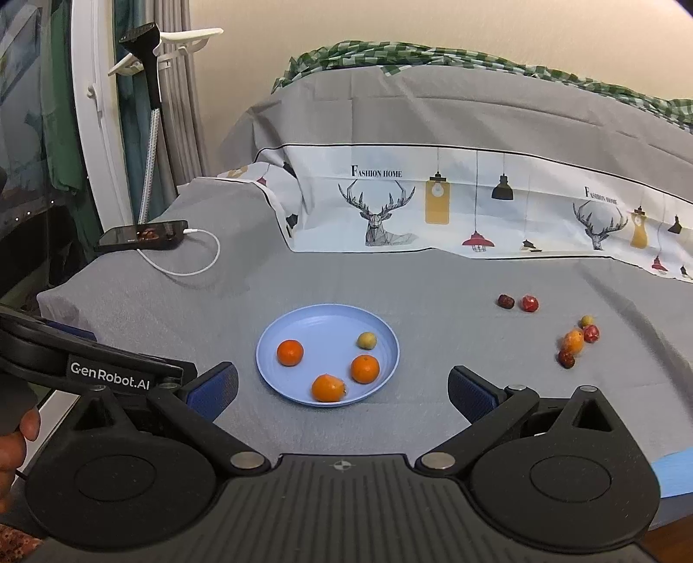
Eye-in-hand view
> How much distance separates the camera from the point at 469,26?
65.1 cm
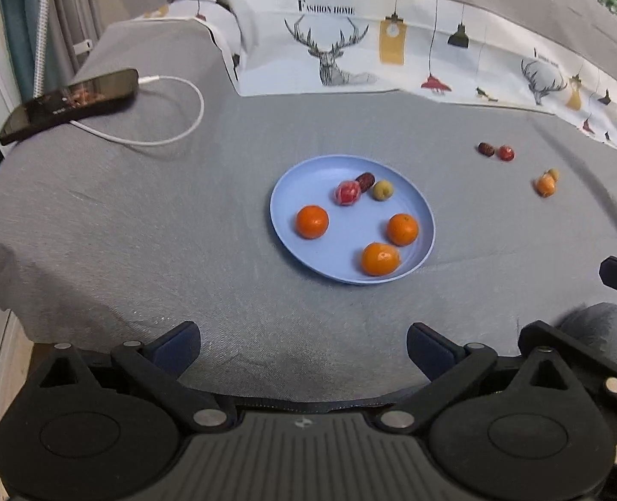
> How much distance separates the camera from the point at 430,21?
54.9 cm
